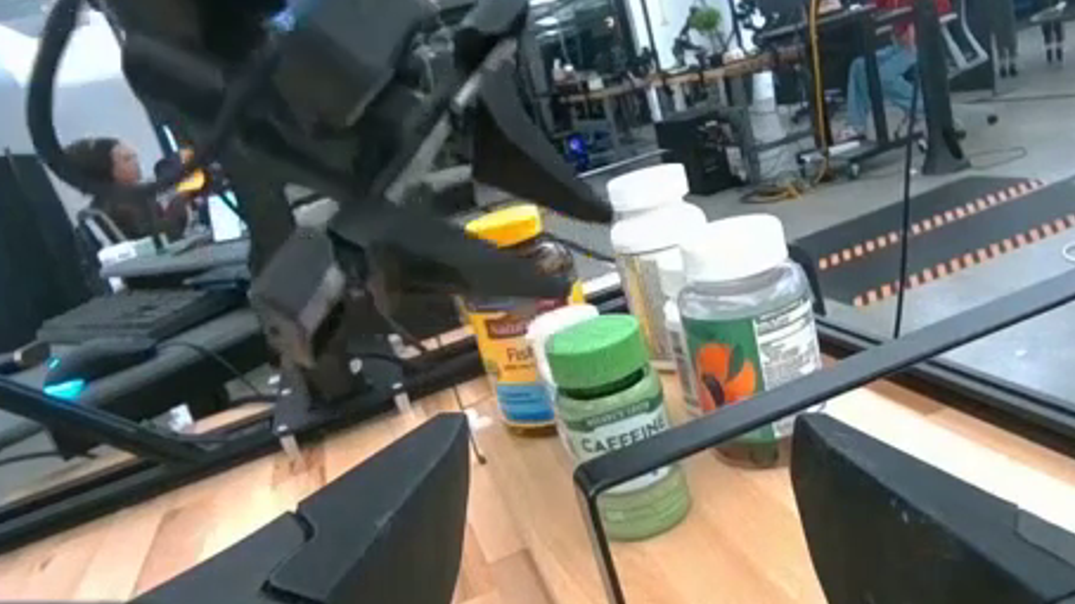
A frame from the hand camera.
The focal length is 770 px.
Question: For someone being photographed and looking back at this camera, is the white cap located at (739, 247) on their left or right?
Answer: Left.

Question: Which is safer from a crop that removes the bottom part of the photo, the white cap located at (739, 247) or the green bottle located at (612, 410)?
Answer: The white cap.

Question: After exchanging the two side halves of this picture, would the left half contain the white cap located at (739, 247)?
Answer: Yes.

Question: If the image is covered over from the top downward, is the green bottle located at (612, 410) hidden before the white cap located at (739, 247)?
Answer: No.

